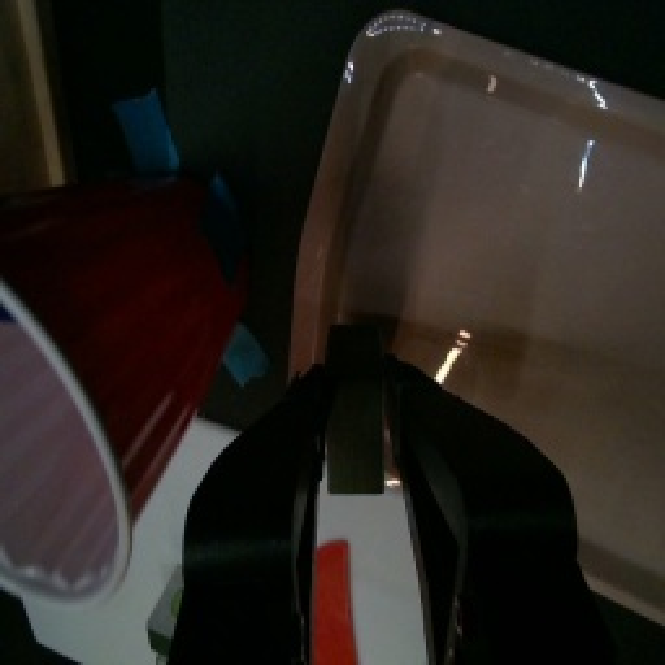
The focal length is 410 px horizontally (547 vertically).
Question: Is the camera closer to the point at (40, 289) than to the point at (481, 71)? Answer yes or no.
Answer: Yes.

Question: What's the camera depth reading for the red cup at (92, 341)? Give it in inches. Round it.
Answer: 4 inches.

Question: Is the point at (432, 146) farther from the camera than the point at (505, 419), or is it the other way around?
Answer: The point at (505, 419).

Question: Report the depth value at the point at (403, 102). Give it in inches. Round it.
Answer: 6 inches.

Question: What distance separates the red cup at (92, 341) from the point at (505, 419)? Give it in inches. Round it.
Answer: 6 inches.

